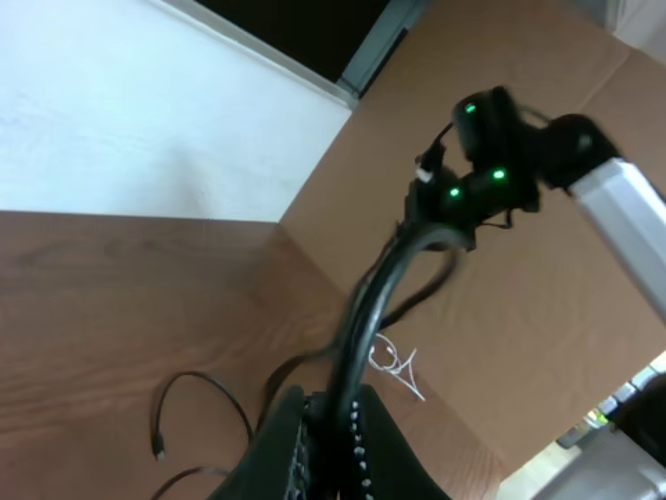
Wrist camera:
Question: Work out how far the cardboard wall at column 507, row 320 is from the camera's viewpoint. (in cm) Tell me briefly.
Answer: Maybe 94.9 centimeters.

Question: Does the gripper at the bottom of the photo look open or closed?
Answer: Closed on a cable

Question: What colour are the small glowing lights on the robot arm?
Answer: Green

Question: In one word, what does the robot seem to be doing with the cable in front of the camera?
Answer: Grasping

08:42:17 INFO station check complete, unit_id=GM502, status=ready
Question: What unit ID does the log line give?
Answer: The unit ID in the log line is GM502.

